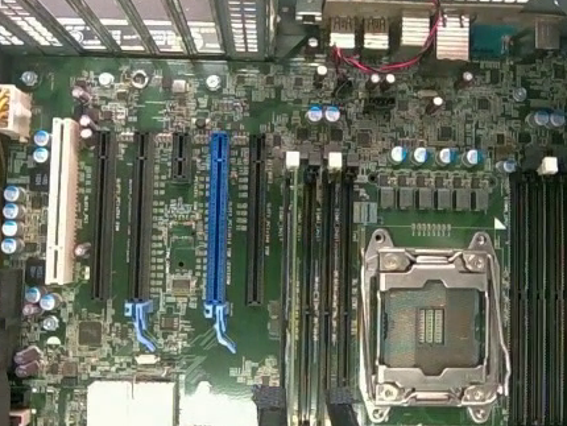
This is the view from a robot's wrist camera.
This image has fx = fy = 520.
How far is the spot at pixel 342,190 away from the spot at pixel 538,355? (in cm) I'd say 14.0cm.
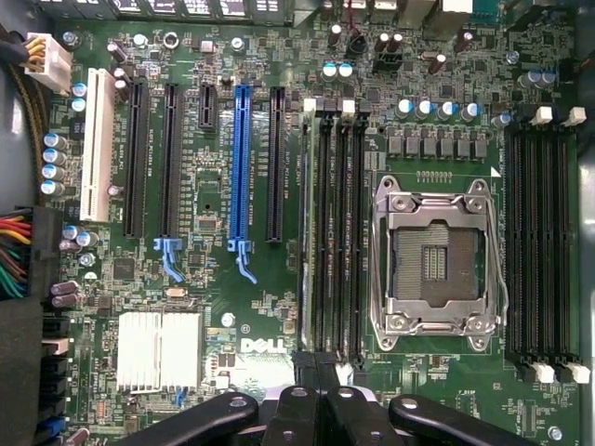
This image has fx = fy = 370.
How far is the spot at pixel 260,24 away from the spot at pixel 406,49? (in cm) I'd say 9.2cm.
